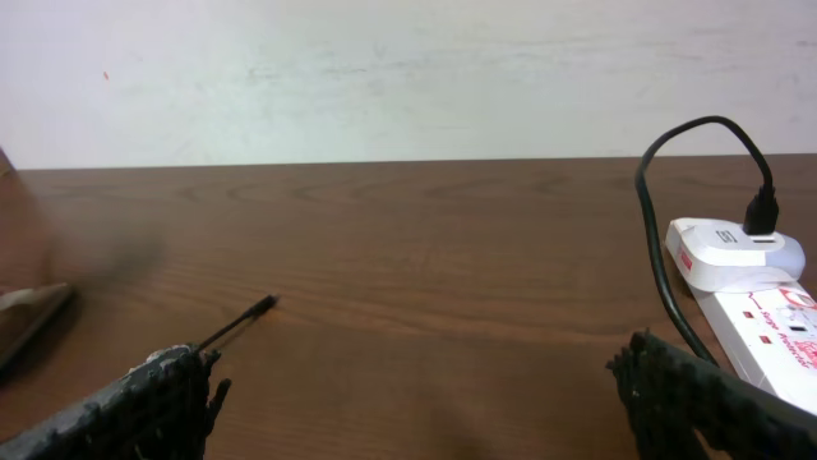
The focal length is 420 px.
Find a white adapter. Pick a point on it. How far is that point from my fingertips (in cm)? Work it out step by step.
Where the fingertips would meet: pixel (403, 380), depth ≈ 9.5 cm
White adapter: pixel (742, 268), depth ≈ 28.9 cm
Ahead = object depth - fingertip depth = 28.9 - 9.5 = 19.4 cm
Right of the fingertips ≈ 23.8 cm
Down from the fingertips ≈ -0.6 cm
Total distance = sqrt(ahead^2 + right^2 + down^2) = sqrt(19.4^2 + 23.8^2 + (-0.6)^2) = 30.7 cm
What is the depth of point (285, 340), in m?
0.342
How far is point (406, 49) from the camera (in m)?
0.549
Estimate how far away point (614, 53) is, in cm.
50.3
